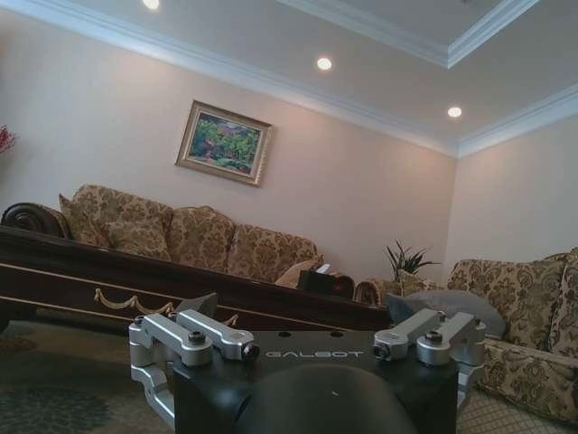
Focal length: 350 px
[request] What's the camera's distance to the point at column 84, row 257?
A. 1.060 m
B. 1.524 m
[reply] A.
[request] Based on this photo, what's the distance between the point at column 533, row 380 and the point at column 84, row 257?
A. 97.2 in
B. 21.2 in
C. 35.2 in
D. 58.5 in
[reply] D.
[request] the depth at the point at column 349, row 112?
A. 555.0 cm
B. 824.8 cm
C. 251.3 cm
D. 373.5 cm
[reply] D.
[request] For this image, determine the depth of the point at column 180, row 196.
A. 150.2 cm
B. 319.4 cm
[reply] B.
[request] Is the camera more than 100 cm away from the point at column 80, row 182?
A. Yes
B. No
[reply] A.
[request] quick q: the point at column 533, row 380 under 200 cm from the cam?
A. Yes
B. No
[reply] A.
